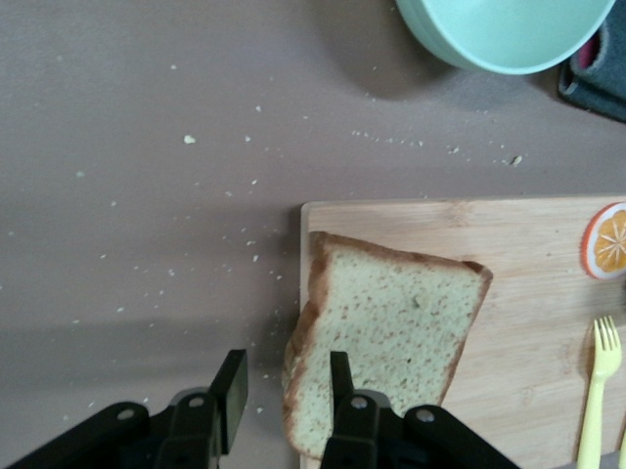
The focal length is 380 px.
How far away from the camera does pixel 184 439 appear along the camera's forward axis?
0.093m

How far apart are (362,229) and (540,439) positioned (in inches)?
9.73

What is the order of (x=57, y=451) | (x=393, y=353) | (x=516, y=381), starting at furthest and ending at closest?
(x=516, y=381), (x=393, y=353), (x=57, y=451)

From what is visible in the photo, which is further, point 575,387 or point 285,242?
point 575,387

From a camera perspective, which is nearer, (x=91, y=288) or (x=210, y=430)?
(x=210, y=430)

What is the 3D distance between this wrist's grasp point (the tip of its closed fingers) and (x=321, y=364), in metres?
0.055

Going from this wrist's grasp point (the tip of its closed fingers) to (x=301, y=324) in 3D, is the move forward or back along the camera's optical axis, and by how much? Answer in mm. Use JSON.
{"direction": "forward", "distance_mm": 52}

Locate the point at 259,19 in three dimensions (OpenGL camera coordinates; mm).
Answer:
(-29, 112, -193)

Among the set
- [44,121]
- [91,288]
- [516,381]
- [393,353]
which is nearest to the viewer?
[44,121]

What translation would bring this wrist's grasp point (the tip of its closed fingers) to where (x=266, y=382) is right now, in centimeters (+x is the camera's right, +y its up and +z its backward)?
(-2.1, -3.5, -8.1)

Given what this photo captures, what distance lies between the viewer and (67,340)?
205 millimetres

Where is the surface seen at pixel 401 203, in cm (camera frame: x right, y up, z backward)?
(5.2, 1.9, -22.7)

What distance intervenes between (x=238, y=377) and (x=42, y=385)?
139mm

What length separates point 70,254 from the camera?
0.642ft

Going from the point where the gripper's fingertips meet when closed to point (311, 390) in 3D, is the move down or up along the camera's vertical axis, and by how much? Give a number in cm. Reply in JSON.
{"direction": "down", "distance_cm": 2.9}

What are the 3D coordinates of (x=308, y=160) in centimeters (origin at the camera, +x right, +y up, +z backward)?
(-0.4, 4.3, -21.7)

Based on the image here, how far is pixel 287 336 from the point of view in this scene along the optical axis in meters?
0.242

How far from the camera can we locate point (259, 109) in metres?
0.203

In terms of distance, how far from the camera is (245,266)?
222mm

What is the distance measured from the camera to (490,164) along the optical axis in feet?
0.818

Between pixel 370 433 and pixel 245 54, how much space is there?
0.182 metres

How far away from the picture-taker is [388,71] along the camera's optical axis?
216mm

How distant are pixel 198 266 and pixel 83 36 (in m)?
0.125

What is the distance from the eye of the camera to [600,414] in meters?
0.311

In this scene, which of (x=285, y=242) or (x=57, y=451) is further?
(x=285, y=242)

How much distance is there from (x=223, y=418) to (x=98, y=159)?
0.466 feet

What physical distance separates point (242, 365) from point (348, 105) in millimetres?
150
